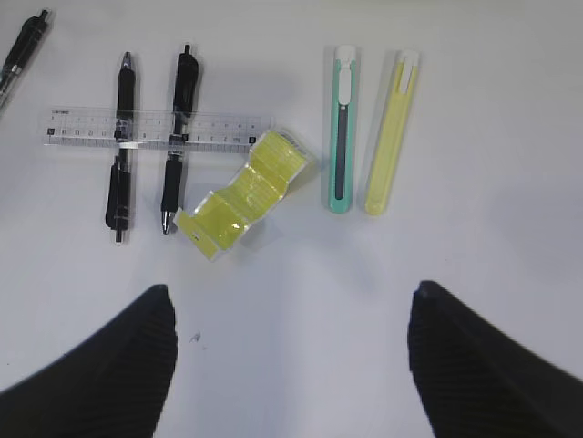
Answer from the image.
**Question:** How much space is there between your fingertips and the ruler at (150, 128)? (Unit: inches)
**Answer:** Close to 10.1 inches.

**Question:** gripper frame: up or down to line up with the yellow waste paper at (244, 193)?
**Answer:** It's down.

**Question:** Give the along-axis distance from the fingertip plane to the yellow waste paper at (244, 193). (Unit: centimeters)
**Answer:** Estimated 20.7 centimeters.

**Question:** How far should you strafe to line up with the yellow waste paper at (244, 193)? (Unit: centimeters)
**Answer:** Around 2.9 centimeters to the left.

